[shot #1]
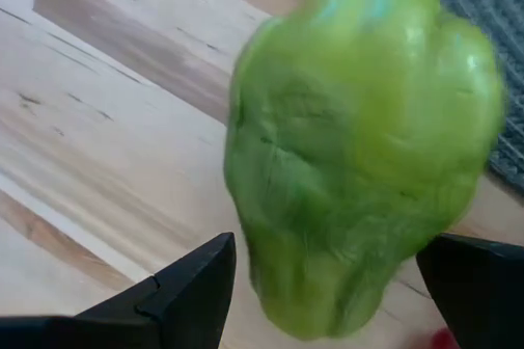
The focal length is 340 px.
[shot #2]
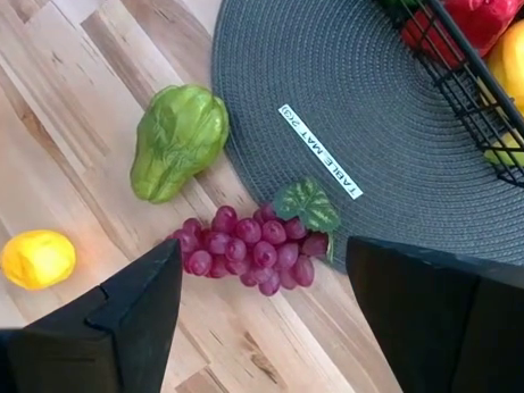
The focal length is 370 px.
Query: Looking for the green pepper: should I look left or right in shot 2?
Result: left
